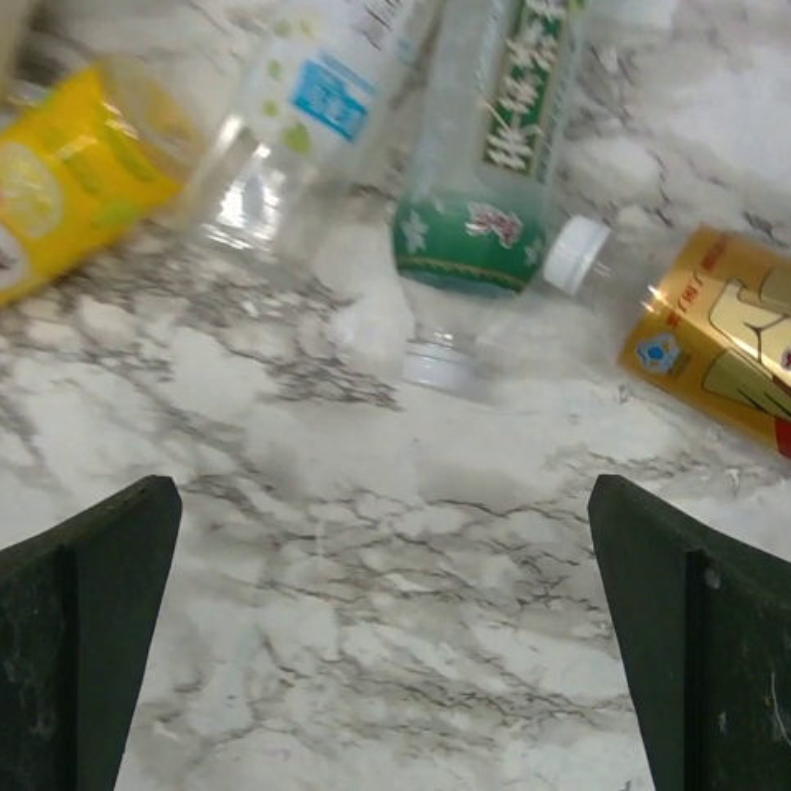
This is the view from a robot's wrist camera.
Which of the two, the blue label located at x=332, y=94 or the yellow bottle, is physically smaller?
the blue label
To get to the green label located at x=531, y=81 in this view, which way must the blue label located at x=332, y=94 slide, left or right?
right
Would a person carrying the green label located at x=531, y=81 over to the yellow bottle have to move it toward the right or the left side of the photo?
left
